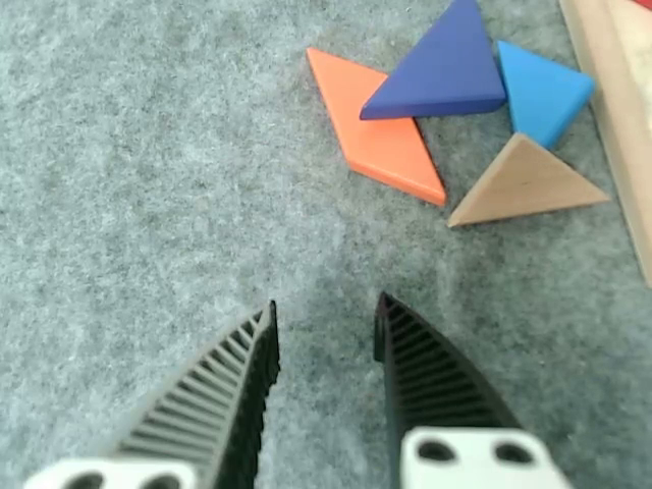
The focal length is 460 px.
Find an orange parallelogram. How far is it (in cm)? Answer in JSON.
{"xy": [383, 150], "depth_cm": 14.3}
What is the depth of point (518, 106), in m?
0.138
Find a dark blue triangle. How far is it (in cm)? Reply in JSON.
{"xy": [449, 76], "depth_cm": 14.2}
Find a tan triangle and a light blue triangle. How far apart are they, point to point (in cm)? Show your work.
Tan triangle: pixel (526, 180), depth ≈ 13.1 cm
Light blue triangle: pixel (548, 92), depth ≈ 13.7 cm
Difference in the image plane ≈ 2.8 cm
Depth difference = 13.7 - 13.1 = 0.6 cm
Distance = sqrt(difference in the image plane^2 + depth difference^2) = sqrt(2.8^2 + 0.6^2) = 2.9 cm
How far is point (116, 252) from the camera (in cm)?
15.1
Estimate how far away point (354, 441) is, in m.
0.132
